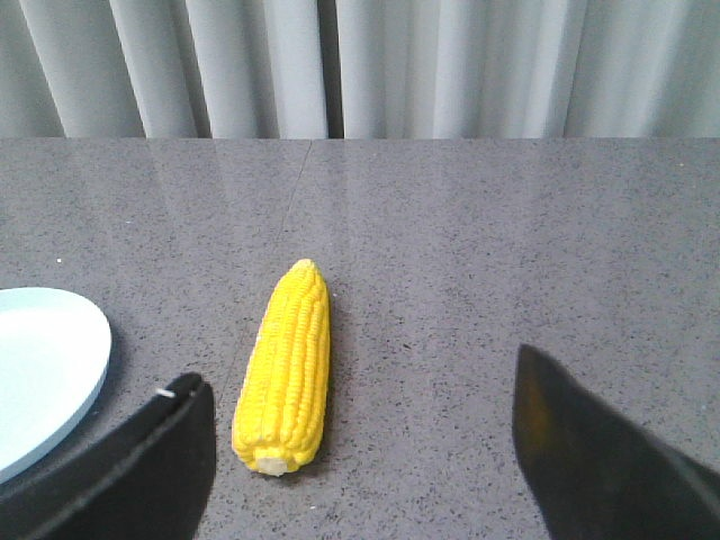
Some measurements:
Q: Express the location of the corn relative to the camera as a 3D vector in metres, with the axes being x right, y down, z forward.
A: (-0.042, 0.082, 0.309)
